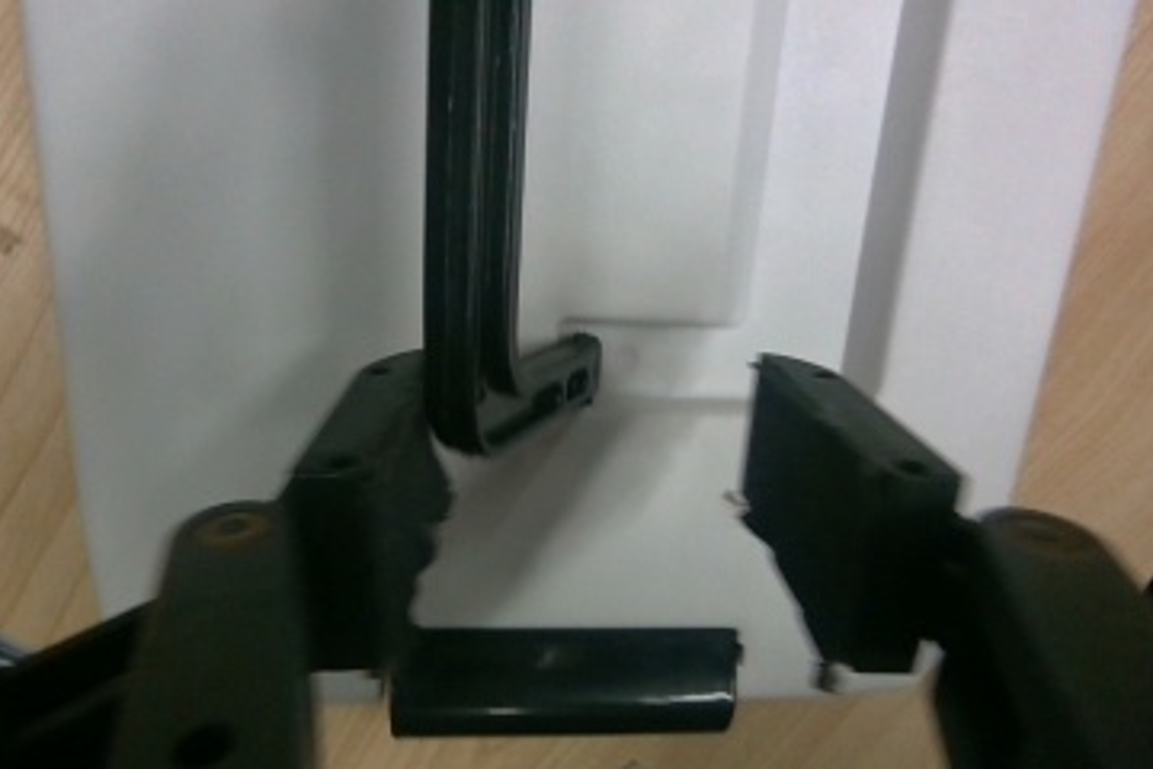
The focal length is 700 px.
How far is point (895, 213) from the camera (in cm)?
12.1
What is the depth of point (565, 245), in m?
0.119
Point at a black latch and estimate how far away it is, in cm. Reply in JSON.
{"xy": [565, 680], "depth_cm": 13.2}
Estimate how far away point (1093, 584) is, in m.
0.061
